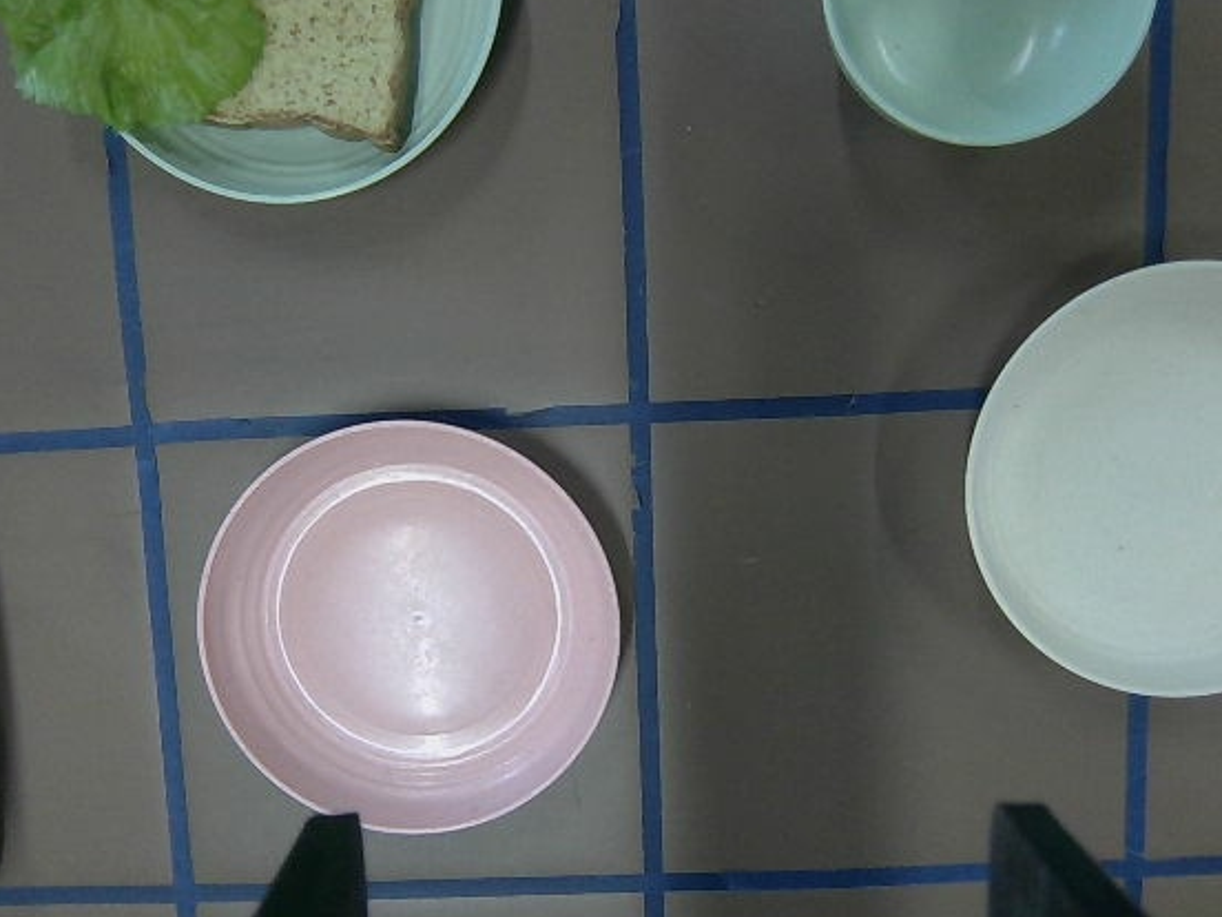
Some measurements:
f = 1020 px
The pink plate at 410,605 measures 0.206 m across.
